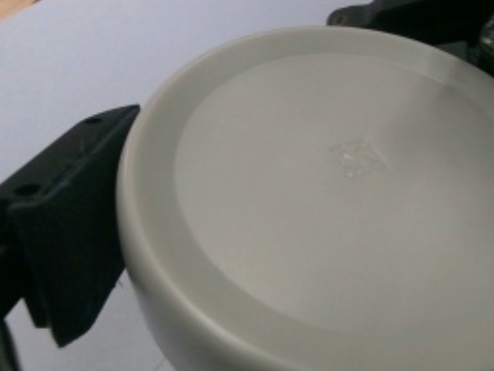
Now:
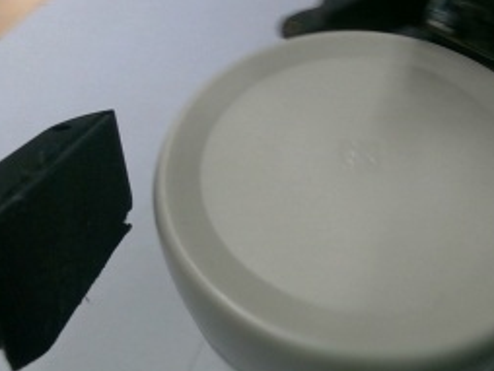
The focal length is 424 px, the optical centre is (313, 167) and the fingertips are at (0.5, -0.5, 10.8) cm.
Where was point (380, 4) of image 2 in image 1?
[436, 14]
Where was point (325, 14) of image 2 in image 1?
[373, 12]
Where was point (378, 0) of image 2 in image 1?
[433, 8]
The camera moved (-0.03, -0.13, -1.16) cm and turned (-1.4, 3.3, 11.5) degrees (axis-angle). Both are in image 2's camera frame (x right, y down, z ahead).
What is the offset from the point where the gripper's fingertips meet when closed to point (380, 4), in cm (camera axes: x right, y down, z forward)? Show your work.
Same point in image 1: (436, 14)
Lens distortion: small
Without the rotation = (436, 14) rotated by (1.4, -3.3, -11.5) degrees = (377, -15)
Parallax in y = -15 - 4 = -19 px
Pixels from centre = -15 - 167 = -182 px
Depth = (focal length * move down - pixels from centre * move ahead) / parallax = (424 * (-0.13) - (-182) * (-1.16)) / (-19) = (-55.12 - 211.12) / (-19) = -266.24 / (-19) = 14.0 cm
Right of the camera = (x - centre x) * depth / focal length = (380 - 313) * 14.0 / 424 = 2.2 cm
Down from the camera = (y - centre y) * depth / focal length = (4 - 167) * 14.0 / 424 = -5.4 cm
From the fingertips = (right, down, depth) - fingertips = (2.2, -5.4, 14.0) - (0.5, -0.5, 10.8) = (1.7, -4.9, 3.2) cm
Would the fingertips close on that exact spot? no
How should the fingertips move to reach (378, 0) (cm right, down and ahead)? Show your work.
Same point in image 1: (433, 8)
Lens distortion: small
Without the rotation = (433, 8) rotated by (1.4, -3.3, -11.5) degrees = (373, -20)
Parallax in y = -20 - 0 = -20 px
Pixels from centre = -20 - 167 = -187 px
Depth = (focal length * move down - pixels from centre * move ahead) / parallax = (424 * (-0.13) - (-187) * (-1.16)) / (-20) = (-55.12 - 216.92) / (-20) = -272.04 / (-20) = 13.6 cm
Right of the camera = (x - centre x) * depth / focal length = (378 - 313) * 13.6 / 424 = 2.1 cm
Down from the camera = (y - centre y) * depth / focal length = (0 - 167) * 13.6 / 424 = -5.4 cm
From the fingertips = (right, down, depth) - fingertips = (2.1, -5.4, 13.6) - (0.5, -0.5, 10.8) = (1.6, -4.9, 2.8) cm
Would the fingertips close on that exact spot? no
